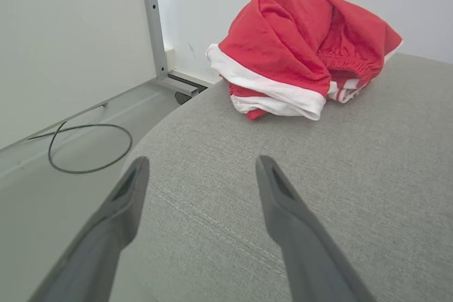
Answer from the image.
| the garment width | 15.8 centimeters |
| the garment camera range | 25.7 centimeters |
